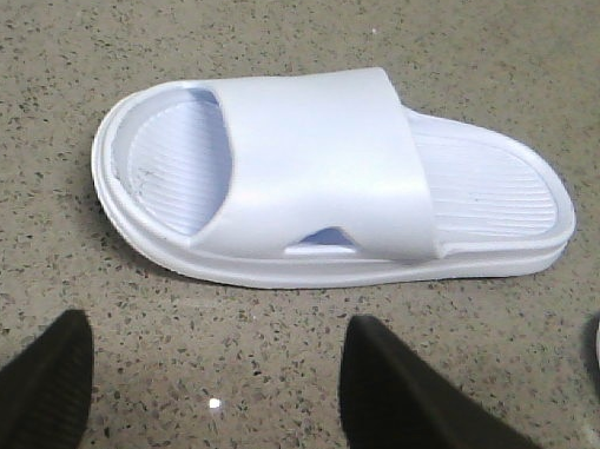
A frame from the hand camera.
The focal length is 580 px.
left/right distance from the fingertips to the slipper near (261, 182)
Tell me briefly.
From here, 1.6 cm right.
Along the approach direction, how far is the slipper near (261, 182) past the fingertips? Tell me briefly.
Close to 10.3 cm.
